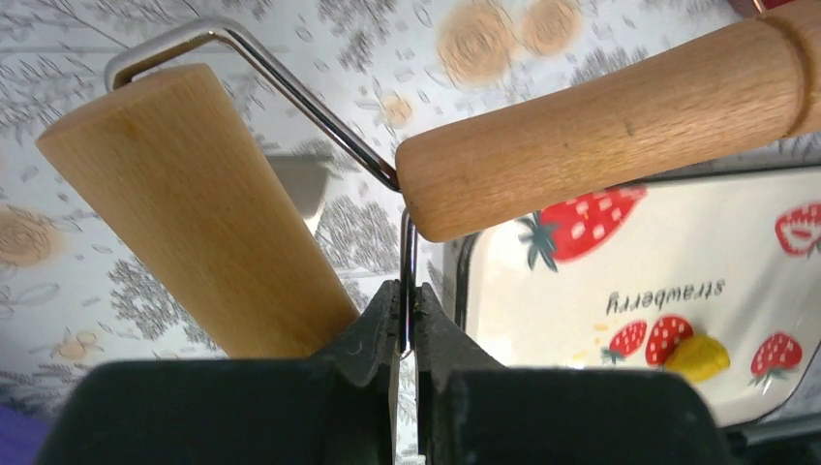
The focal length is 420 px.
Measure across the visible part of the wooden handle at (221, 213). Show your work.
Real size ≈ 3.6 cm
Opposite edges: (143, 261), (277, 180)
Size in pixels = √((277 − 143)² + (261 − 180)²) = 157 px
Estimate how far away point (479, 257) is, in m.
0.26
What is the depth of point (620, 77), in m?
0.09
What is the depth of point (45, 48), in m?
0.17
